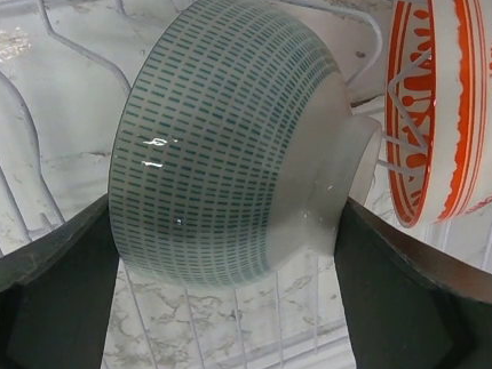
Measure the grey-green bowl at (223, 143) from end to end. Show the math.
True size ≈ 9.2 cm
Edge pixels: (200, 286), (291, 14)
Size in the image = √((291 - 200)² + (286 - 14)²) = 287 px
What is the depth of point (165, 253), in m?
0.131
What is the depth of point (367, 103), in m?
0.279
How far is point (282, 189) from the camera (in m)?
0.126
